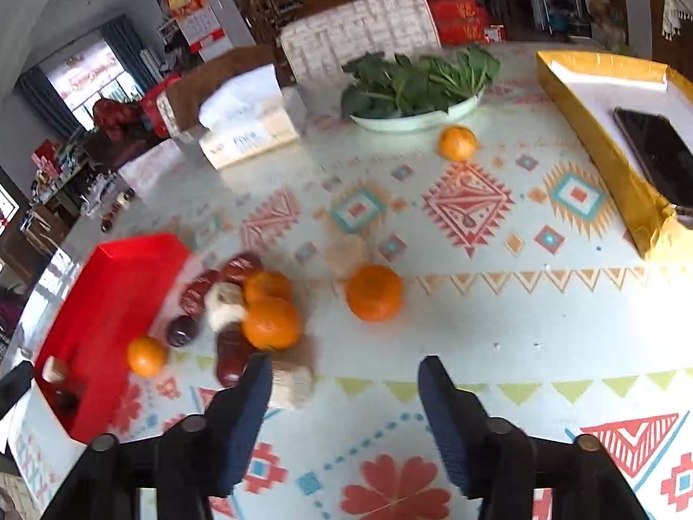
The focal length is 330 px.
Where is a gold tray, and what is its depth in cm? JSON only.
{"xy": [585, 134], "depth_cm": 20.9}
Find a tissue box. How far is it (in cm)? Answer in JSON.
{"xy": [247, 122], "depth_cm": 38.1}
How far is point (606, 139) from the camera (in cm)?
16.4
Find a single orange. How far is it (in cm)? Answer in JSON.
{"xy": [375, 293], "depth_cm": 18.2}
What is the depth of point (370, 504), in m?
0.135
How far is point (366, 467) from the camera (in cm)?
14.8
